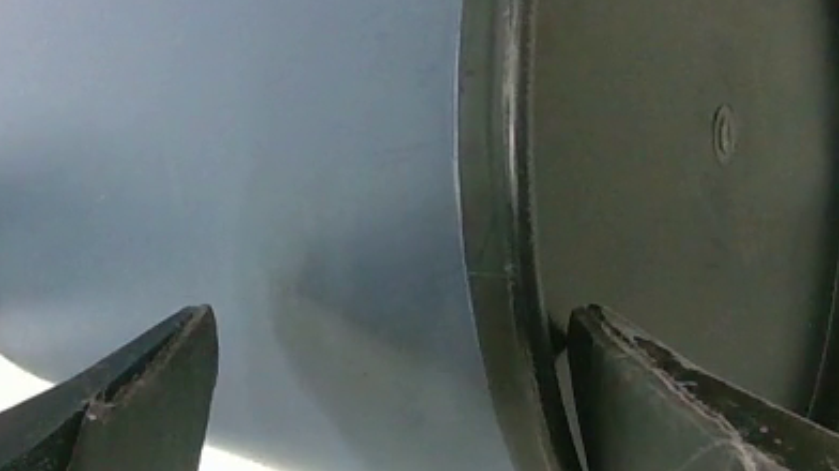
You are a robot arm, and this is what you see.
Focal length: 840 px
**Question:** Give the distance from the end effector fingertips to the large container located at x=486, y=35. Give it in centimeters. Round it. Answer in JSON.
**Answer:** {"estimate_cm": 6}

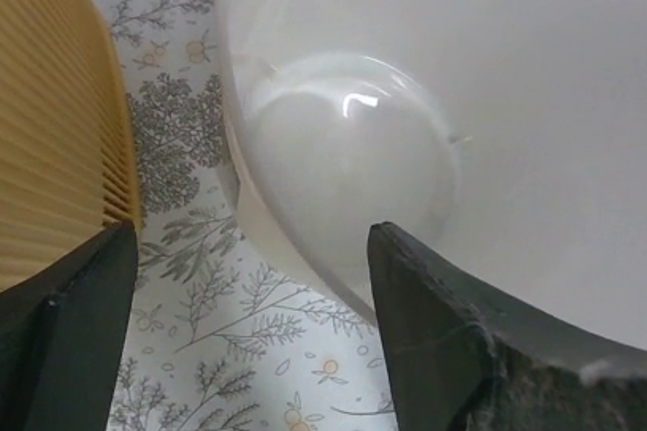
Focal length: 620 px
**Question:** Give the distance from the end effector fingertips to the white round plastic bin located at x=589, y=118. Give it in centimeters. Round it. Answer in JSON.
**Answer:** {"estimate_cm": 18}

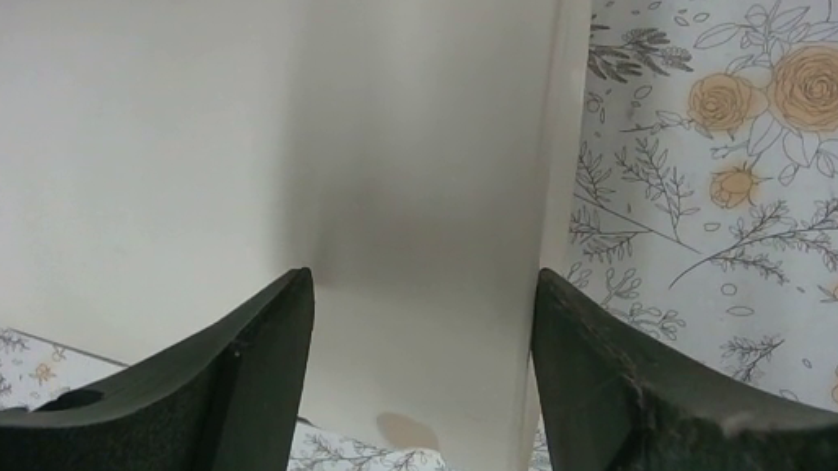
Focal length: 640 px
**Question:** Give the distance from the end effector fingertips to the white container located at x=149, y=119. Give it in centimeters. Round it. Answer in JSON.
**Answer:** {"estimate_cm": 8}

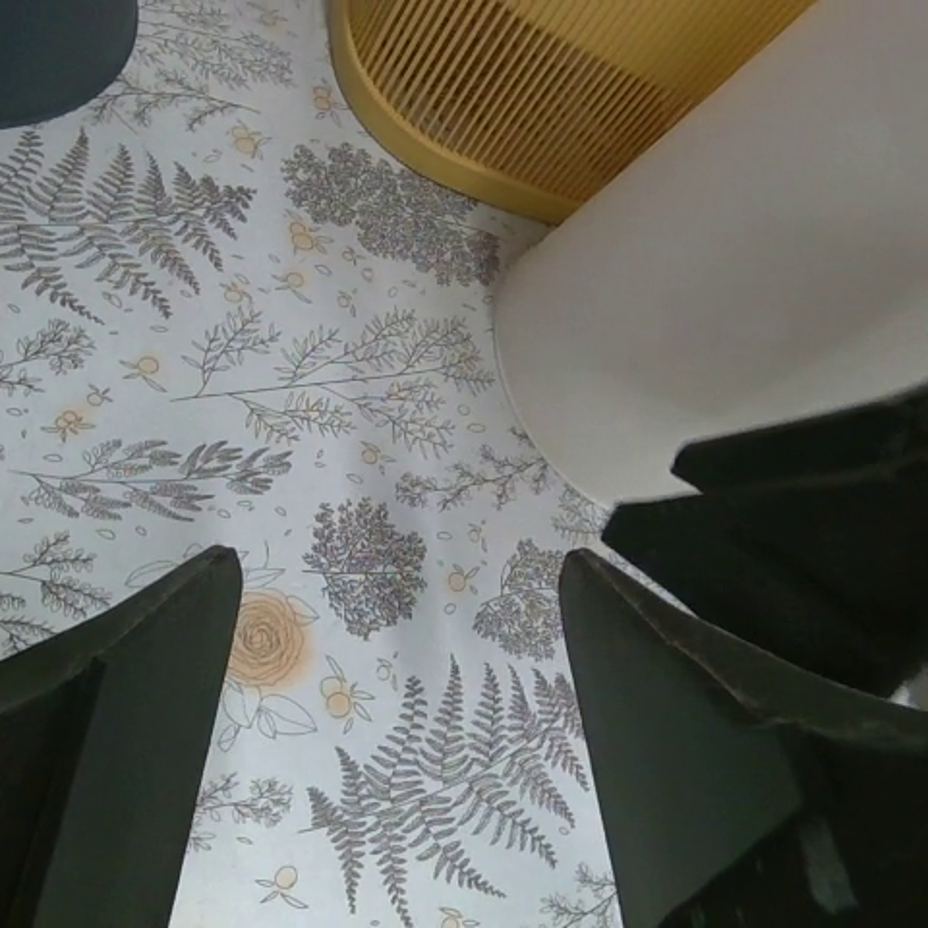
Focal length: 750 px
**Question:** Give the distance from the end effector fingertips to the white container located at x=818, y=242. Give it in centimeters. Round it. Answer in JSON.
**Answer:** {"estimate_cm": 22}

